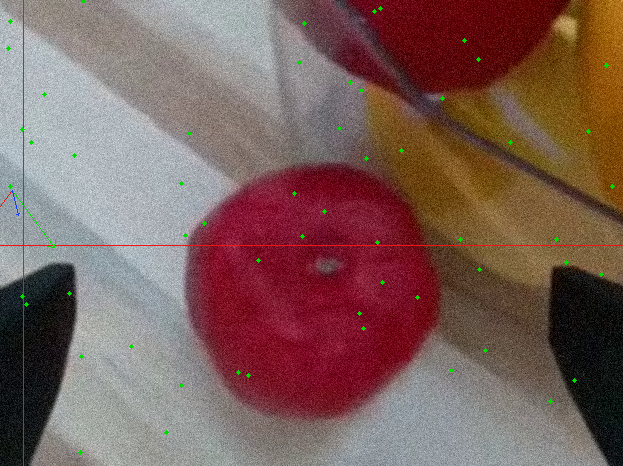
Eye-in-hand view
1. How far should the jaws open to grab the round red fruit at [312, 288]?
Around 0.061 meters
